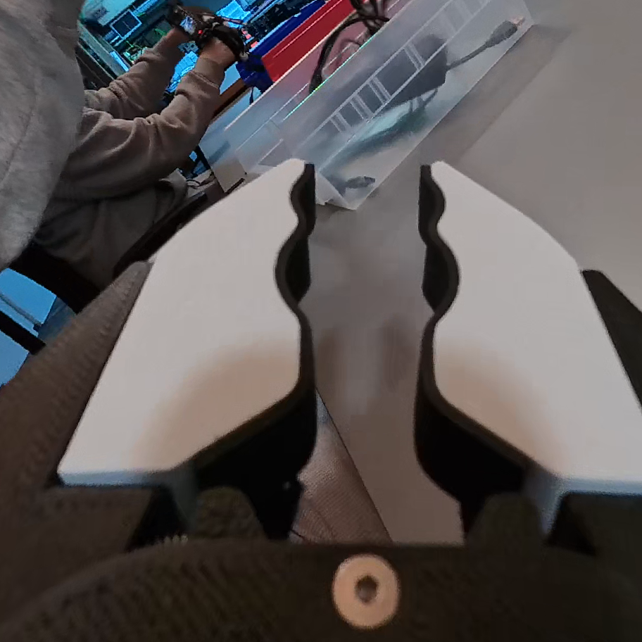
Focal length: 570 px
- Give me the depth of the spot at pixel 546,154. I need it in millimeters.
- Approximately 336 millimeters.
- Find the difference in distance from the camera, the spot at pixel 479,62 versus the spot at pixel 321,517. I need it in millimeters.
- Something like 211 millimeters.
- Camera-to-spot at pixel 533,98 range? I need it in millimeters.
- 399 millimeters, roughly.
- What's the range from the camera to the spot at pixel 52,249? I need it in millimeters.
- I'd say 1173 millimeters.
- Checking: how far is the spot at pixel 198,380 from my camera right now? I need it in millimeters.
- Maybe 80 millimeters.
- What is the distance between the camera and the spot at pixel 594,433? I need it in millimeters.
- The camera is 71 millimeters from the spot at pixel 594,433.
- How far is the spot at pixel 479,62 away from the spot at pixel 533,98? I need it in millimeters.
- Close to 117 millimeters.
